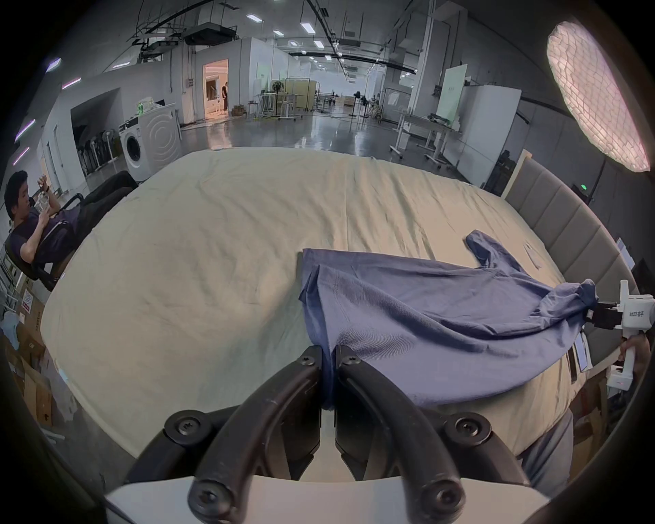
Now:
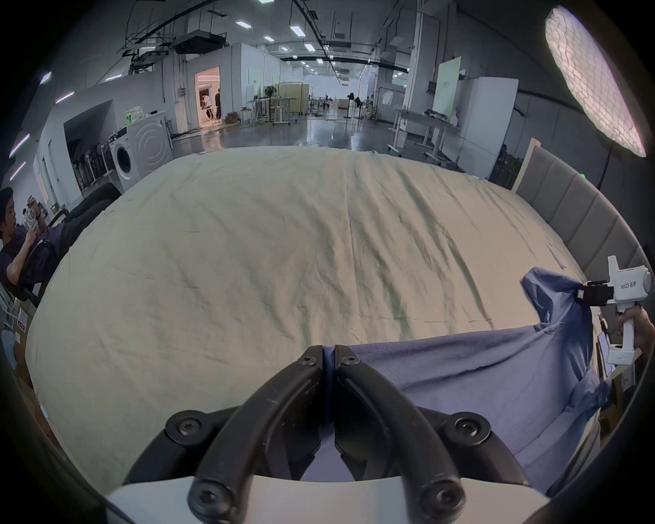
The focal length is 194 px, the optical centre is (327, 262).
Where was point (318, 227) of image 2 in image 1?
[322, 221]
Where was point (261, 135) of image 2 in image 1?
[267, 130]
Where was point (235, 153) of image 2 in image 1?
[250, 152]
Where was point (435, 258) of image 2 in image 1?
[409, 248]
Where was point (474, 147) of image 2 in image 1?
[474, 152]
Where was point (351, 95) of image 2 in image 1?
[357, 94]
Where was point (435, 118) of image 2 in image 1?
[437, 122]
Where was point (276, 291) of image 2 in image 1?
[293, 263]
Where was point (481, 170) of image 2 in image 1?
[478, 175]
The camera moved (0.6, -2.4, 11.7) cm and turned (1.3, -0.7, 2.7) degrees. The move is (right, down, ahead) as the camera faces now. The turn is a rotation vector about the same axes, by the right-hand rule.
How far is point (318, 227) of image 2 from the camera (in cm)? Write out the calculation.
Match in image 1: (322, 221)
Lens distortion: small
With the camera's turn undone = (322, 221) rotated by (-1.3, 0.7, -2.7) degrees = (323, 226)
Parallax in x = 323 − 318 = 5 px, too small to triangulate
Depth by eye ≈ 33.1 cm
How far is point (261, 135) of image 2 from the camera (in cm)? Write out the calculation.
Match in image 1: (267, 130)
Lens distortion: too large to triangulate
Depth by eye ≈ 320.8 cm
